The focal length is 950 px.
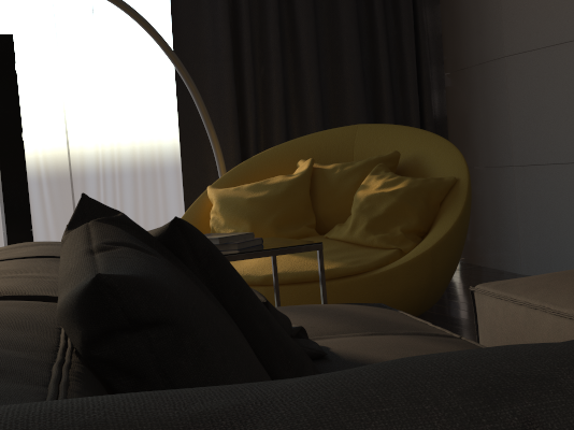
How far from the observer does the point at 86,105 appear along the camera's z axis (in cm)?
609

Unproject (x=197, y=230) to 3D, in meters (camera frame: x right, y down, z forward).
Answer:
(-0.12, 0.02, 1.29)

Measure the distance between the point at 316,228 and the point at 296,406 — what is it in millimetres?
4148

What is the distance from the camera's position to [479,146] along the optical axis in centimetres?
636

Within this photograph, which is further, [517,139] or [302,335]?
[517,139]

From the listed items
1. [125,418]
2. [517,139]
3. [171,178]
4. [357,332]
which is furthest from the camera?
[171,178]

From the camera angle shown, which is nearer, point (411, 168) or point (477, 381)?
point (477, 381)

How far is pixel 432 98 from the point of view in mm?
6781

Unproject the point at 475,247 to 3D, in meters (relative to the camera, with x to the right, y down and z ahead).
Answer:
(1.33, 0.24, 6.61)

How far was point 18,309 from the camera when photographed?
1212 millimetres

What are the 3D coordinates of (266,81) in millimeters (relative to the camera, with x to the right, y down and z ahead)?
(-131, -878, 6282)

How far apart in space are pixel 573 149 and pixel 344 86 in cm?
182

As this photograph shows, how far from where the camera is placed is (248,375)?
1.04 meters

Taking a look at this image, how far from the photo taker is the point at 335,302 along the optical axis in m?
3.96

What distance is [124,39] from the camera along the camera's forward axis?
6.15m

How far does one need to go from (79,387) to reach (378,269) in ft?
10.4

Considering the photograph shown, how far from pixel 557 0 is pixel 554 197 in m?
1.16

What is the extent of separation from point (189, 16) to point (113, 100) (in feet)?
2.37

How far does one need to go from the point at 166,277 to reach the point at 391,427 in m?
0.58

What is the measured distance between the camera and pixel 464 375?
53cm

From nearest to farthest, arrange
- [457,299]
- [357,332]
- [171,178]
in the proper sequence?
[357,332], [457,299], [171,178]

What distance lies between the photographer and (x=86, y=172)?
6.11 meters

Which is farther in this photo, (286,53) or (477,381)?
(286,53)
